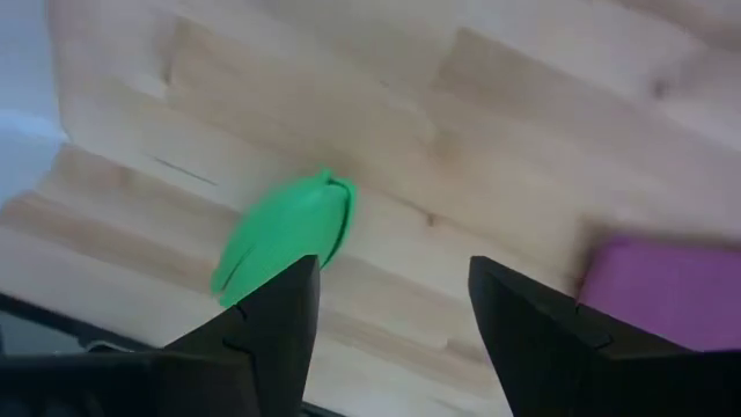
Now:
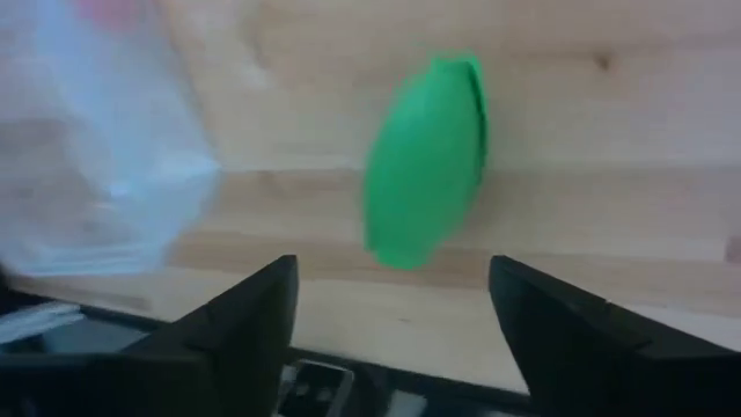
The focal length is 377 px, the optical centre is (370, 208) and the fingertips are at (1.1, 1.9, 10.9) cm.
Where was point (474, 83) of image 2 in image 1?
[346, 207]
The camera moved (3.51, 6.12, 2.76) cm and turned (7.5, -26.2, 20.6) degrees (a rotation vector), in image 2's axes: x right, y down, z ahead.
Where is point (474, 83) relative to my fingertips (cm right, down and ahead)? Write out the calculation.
In image 1: (346, 207)
Lens distortion: small
With the camera's turn undone = (346, 207) rotated by (-7.5, 26.2, -20.6) degrees = (534, 234)
Parallax in y = 234 − 83 = 151 px
Pixels from centre = 234 − 208 = 26 px
Depth = (focal length × move down − pixels from centre × move ahead) ÷ parallax = (377 × 6.12 − 26 × 2.76) ÷ 151 = (2307.24 − 71.76) ÷ 151 = 2235.48 ÷ 151 = 14.8 cm
Right of the camera = (x − centre x) × depth ÷ focal length = (474 − 370) × 14.8 ÷ 377 = 4.1 cm
Down from the camera = (y − centre y) × depth ÷ focal length = (83 − 208) × 14.8 ÷ 377 = -4.9 cm
Offset = (right, down, depth) − fingertips = (4.1, -4.9, 14.8) − (1.1, 1.9, 10.9) = (3.0, -6.8, 3.9) cm
Would closing now pinch that exact spot? no
